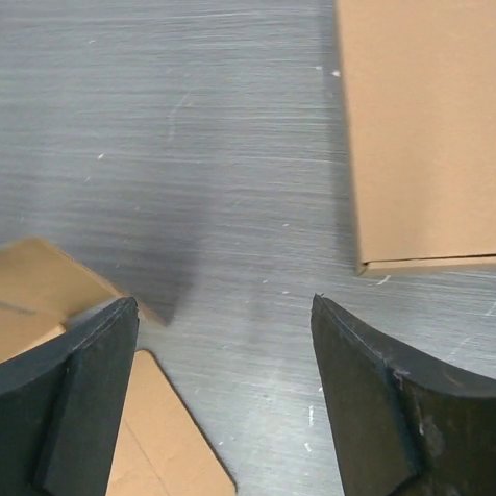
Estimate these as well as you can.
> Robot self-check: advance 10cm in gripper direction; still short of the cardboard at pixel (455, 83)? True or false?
True
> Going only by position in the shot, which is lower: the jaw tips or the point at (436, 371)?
The point at (436, 371)
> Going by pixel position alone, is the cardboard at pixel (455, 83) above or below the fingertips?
Above
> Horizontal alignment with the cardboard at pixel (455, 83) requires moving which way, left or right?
Right
